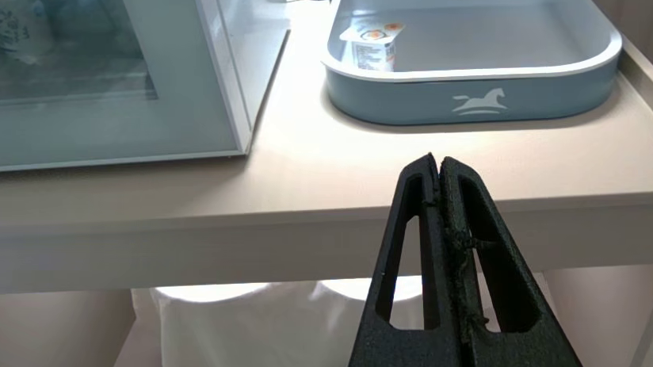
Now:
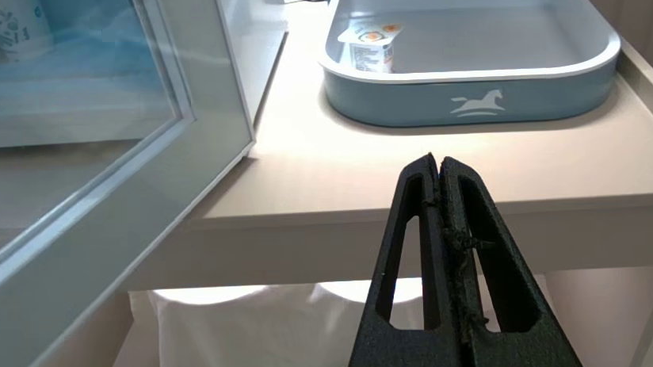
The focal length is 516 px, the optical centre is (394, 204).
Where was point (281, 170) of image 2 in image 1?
[283, 167]
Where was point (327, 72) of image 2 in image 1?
[329, 70]
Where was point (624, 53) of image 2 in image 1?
[625, 52]
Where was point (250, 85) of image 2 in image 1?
[250, 82]
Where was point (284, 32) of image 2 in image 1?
[286, 31]
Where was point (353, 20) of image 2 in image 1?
[354, 18]
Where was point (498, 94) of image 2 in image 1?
[500, 93]
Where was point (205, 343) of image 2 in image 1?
[207, 341]
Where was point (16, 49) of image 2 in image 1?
[16, 48]
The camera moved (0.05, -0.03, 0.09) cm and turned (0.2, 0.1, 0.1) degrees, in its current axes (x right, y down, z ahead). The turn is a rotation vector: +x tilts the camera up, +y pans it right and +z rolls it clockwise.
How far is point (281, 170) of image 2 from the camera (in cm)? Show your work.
Same point in image 1: (283, 167)
Lens distortion: small
Without the rotation = (283, 167) rotated by (-0.2, -0.1, -0.1) degrees = (282, 169)
Disparity in x = 282 - 281 = 1 px, too small to triangulate
Depth ≈ 50.8 cm
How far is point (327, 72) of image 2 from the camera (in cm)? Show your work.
Same point in image 1: (329, 70)
Lens distortion: small
Without the rotation = (329, 70) rotated by (-0.2, -0.1, -0.1) degrees = (328, 72)
Disparity in x = 328 - 327 = 1 px, too small to triangulate
Depth ≈ 56.8 cm
